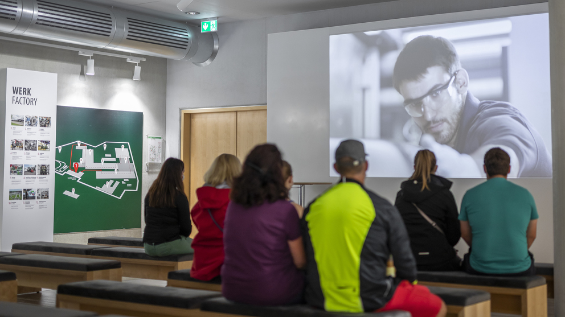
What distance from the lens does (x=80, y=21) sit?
6.42m

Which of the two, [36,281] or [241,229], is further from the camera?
[36,281]

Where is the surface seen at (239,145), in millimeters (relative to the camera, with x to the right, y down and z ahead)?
(-587, -171, 8062)

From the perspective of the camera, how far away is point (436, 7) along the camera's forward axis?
21.1ft

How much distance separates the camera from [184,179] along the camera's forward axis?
8.42m

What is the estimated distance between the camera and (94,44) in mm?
6773

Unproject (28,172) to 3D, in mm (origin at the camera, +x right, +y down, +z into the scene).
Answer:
(-2931, 158, 6820)

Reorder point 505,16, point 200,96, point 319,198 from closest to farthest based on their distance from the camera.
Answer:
point 319,198, point 505,16, point 200,96

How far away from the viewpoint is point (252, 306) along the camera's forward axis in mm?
2818

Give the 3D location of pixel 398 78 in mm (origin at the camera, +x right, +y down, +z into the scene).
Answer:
(1247, -854, 6320)

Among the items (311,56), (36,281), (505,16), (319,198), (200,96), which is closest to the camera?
(319,198)

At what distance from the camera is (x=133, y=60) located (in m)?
7.84

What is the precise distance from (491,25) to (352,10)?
174cm

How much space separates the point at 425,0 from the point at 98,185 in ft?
15.4

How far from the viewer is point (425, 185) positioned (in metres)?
3.82

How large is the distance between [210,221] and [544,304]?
2161 mm

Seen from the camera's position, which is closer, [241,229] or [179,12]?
[241,229]

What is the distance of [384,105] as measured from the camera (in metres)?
6.39

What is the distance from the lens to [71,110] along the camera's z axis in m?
7.54

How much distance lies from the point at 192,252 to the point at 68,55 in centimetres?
383

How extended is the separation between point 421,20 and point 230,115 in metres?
3.05

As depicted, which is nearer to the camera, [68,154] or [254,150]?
[254,150]

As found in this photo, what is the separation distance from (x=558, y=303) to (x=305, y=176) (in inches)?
128
